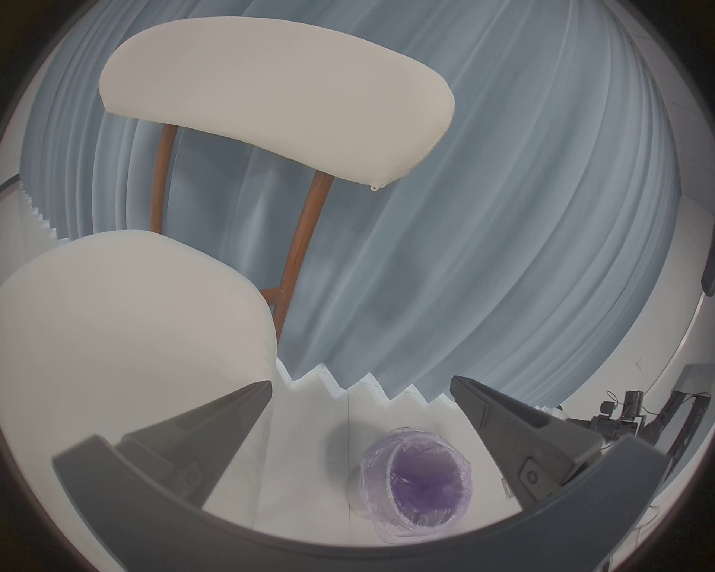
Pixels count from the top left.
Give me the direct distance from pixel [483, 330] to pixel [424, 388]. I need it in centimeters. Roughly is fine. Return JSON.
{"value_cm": 36}
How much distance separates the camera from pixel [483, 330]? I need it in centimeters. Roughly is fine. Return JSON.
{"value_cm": 62}
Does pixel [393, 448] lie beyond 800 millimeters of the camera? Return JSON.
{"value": false}
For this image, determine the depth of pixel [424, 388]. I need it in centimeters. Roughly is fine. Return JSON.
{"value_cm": 77}
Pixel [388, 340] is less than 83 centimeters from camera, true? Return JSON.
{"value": true}
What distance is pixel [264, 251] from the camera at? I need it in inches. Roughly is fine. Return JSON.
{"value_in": 15}
